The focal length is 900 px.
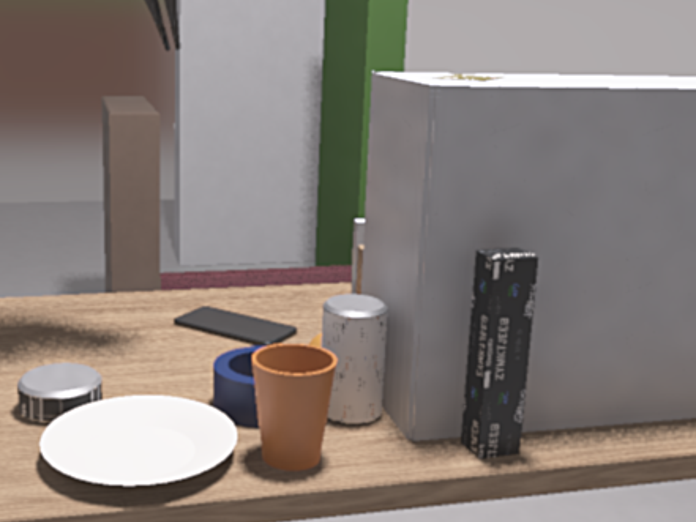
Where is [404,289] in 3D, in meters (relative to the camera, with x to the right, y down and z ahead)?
(0.056, 0.028, 0.895)

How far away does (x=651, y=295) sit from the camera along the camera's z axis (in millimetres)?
938

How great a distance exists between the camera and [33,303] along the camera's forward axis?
4.076 feet

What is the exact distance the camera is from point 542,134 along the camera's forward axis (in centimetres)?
85.4

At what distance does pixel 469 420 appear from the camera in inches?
34.79

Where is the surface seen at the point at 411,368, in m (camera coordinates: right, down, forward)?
(0.061, 0.104, 0.886)

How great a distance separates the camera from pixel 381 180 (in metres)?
0.95

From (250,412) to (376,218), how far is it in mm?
245

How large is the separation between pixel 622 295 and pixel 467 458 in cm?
22.9

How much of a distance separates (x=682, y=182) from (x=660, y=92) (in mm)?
96

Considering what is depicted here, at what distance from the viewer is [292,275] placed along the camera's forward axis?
257.2 cm

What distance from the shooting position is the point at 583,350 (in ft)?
3.06

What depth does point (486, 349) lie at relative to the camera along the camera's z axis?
844 mm

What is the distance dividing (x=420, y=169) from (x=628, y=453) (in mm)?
347

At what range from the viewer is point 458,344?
888mm

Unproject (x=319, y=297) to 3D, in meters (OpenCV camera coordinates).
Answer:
(-0.043, 0.054, 1.338)
